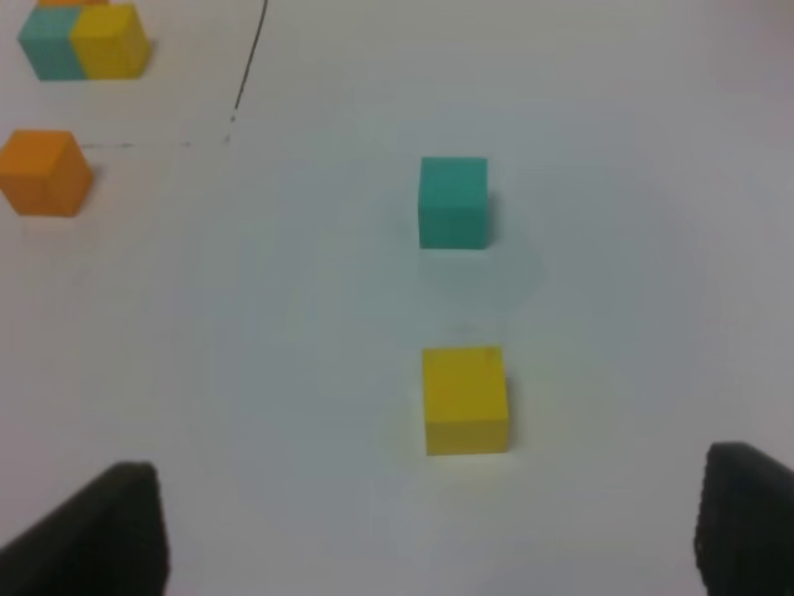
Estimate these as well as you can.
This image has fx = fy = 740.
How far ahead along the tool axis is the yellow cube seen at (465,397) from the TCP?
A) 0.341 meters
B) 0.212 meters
B) 0.212 meters
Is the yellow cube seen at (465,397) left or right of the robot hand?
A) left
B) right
B) right
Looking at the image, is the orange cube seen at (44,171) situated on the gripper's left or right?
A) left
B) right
A) left
